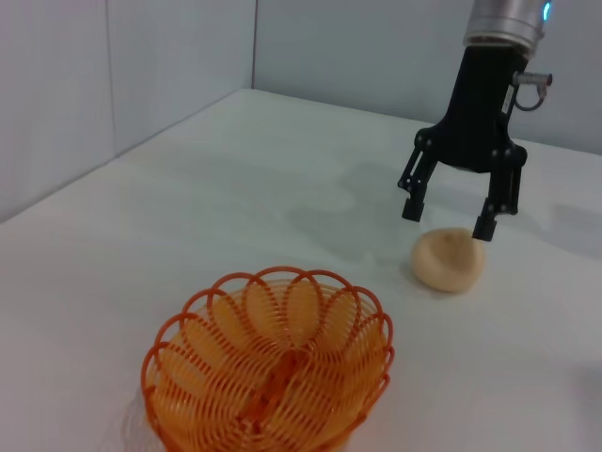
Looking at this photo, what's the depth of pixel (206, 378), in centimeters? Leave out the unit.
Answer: 34.8
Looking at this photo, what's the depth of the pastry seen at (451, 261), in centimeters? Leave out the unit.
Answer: 47.9
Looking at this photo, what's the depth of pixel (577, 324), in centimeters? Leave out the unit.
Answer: 47.4
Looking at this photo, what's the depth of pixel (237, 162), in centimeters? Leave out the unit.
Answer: 68.5
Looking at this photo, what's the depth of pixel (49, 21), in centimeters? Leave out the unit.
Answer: 50.1
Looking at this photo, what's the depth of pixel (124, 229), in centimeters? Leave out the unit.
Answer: 52.6
